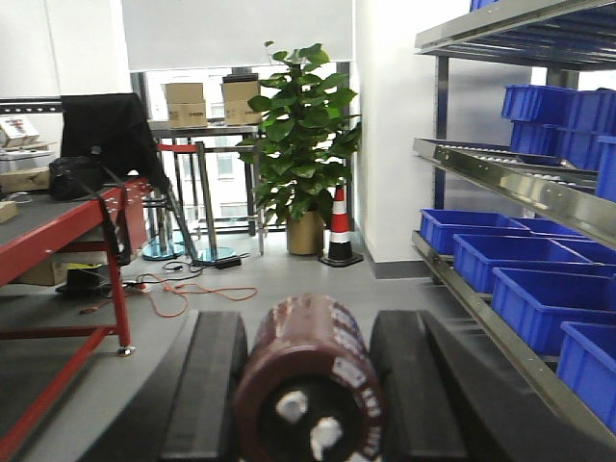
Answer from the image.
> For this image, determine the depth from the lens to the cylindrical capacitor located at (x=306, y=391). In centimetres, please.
about 9 cm
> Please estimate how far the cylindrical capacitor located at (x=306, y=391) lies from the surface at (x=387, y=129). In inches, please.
about 113 in
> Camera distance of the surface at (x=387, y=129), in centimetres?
about 287 cm
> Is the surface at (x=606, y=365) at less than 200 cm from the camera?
yes
